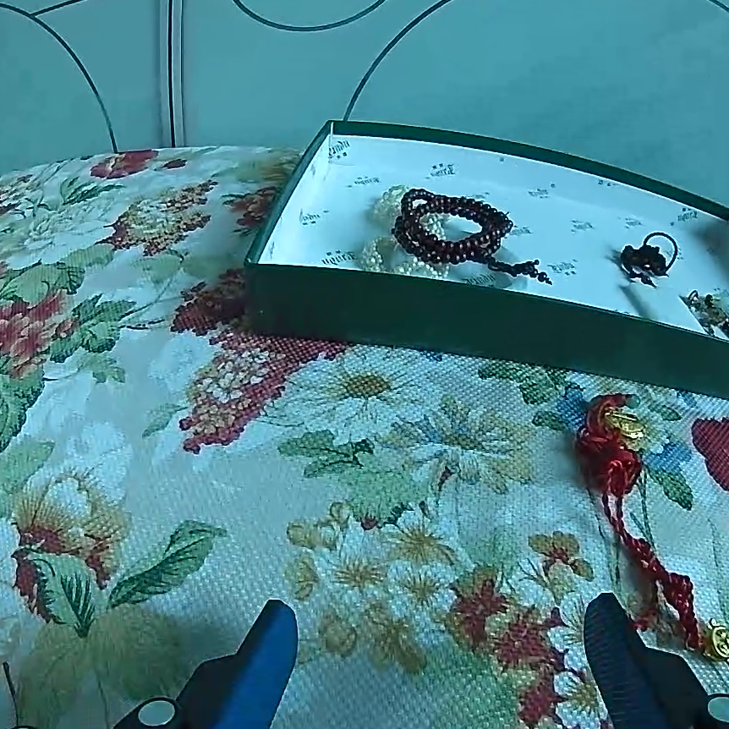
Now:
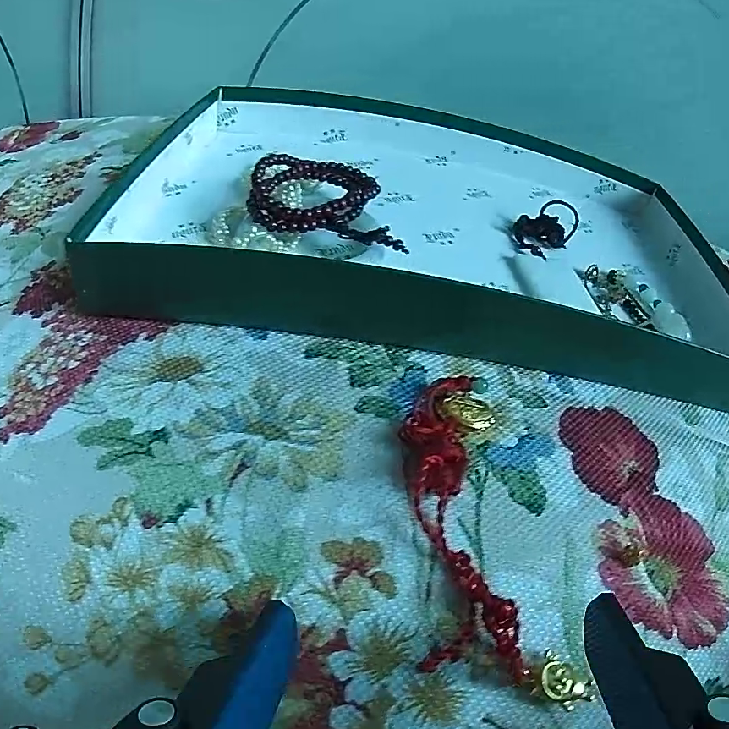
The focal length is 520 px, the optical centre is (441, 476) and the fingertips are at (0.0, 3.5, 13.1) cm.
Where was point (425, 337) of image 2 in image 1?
[574, 359]
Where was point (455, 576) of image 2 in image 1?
[638, 561]
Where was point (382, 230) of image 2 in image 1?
[531, 263]
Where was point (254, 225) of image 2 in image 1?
[409, 255]
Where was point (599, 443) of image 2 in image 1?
[723, 449]
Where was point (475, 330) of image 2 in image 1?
[621, 352]
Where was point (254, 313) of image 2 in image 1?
[424, 336]
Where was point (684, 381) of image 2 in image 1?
out of view
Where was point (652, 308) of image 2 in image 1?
out of view
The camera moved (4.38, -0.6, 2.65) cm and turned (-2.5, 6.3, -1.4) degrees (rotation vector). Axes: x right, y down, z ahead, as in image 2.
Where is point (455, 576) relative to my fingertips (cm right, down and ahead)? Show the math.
Same point in image 1: (638, 561)
Lens distortion: too large to triangulate
Estimated depth ≈ 15.0 cm
Right of the camera = (x - centre x) * depth / focal length = (455 - 441) * 15.0 / 520 = 0.4 cm
Down from the camera = (y - centre y) * depth / focal length = (576 - 476) * 15.0 / 520 = 2.9 cm
Offset = (right, down, depth) - fingertips = (0.4, 2.9, 15.0) - (0.0, 3.5, 13.1) = (0.4, -0.6, 1.9) cm
Between the fingers? no
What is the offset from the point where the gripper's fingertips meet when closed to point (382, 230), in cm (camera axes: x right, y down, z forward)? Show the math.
Same point in image 1: (531, 263)
Lens distortion: too large to triangulate
Estimated depth ≈ 19.7 cm
Right of the camera ≈ -2.4 cm
Down from the camera ≈ -10.2 cm
Offset = (right, down, depth) - fingertips = (-2.4, -10.2, 19.7) - (0.0, 3.5, 13.1) = (-2.4, -13.7, 6.6) cm
Between the fingers? no
